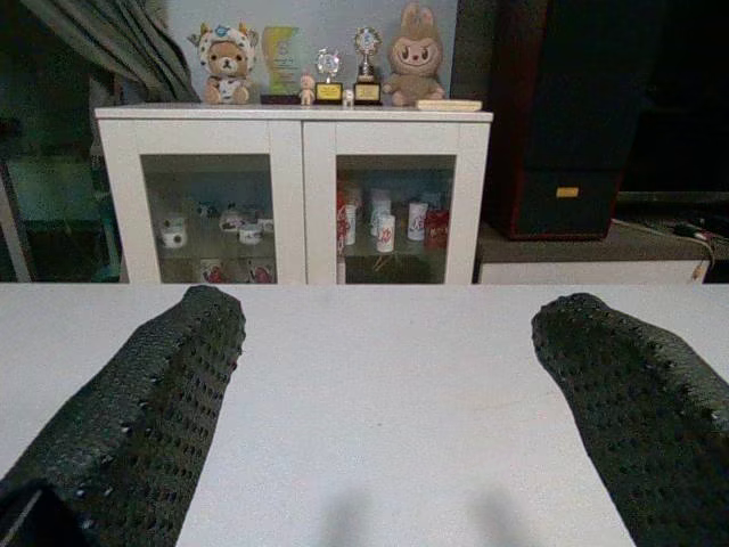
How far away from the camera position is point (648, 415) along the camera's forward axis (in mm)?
72

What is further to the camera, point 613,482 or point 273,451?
point 273,451

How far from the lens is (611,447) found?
0.271ft

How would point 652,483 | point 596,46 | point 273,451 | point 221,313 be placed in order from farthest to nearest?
point 596,46
point 273,451
point 221,313
point 652,483

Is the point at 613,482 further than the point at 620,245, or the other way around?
the point at 620,245

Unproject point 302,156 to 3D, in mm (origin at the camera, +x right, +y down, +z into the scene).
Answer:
(-116, -211, 879)

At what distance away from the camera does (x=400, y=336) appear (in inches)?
16.73

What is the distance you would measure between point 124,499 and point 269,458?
0.24 metres

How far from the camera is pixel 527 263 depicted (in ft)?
3.27

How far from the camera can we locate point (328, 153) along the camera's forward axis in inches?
34.65

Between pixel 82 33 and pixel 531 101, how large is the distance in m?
0.98

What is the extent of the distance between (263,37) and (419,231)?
56.1 cm

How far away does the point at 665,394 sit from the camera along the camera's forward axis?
0.226 feet

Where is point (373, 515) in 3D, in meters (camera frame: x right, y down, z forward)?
(0.005, 0.133, 0.245)

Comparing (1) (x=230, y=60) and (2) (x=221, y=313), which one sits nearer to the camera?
(2) (x=221, y=313)

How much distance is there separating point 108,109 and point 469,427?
32.94 inches

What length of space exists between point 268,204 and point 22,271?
2.904ft

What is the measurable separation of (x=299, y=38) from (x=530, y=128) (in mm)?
554

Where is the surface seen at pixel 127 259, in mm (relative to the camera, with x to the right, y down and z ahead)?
(-474, -16, 920)

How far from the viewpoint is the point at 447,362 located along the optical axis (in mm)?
385

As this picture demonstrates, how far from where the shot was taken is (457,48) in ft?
3.80

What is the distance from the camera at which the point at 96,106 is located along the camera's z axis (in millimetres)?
1132

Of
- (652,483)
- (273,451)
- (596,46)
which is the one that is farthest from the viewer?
(596,46)
